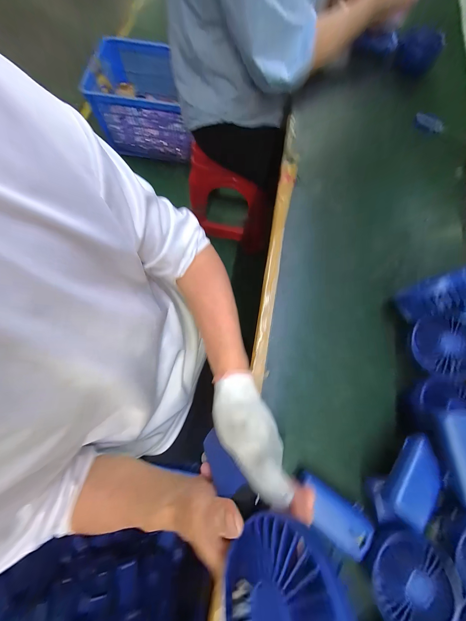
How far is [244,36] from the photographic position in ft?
1.363

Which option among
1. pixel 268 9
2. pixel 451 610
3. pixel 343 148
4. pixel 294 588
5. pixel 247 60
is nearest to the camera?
pixel 294 588

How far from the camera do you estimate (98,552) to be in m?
0.582

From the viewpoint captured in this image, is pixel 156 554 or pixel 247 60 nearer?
pixel 247 60

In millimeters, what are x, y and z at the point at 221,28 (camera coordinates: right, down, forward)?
(-24, -564, 440)

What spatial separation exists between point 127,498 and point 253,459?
0.604 feet

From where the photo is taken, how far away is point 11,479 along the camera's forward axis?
0.614 feet

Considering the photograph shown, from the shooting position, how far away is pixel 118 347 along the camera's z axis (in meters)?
0.252

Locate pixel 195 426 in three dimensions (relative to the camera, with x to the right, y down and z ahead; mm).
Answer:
(-72, 222, 420)

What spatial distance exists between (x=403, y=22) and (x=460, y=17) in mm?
104

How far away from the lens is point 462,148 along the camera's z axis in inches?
17.78

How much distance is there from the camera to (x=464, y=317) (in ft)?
1.002

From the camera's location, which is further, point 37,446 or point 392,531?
point 392,531

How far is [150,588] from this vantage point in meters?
0.548

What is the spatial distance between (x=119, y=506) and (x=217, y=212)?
123.6cm

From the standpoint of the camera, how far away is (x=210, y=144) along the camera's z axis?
27.21 inches

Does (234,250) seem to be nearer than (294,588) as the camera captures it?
No

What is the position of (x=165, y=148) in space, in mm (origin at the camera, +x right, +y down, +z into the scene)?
(-380, -912, 1240)

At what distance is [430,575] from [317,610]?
0.798ft

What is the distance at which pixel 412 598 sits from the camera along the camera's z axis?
23.3cm

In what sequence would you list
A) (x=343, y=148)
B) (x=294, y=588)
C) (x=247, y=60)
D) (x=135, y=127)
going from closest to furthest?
(x=294, y=588) → (x=247, y=60) → (x=343, y=148) → (x=135, y=127)

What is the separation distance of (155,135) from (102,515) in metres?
1.529

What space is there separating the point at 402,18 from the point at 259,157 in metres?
0.398
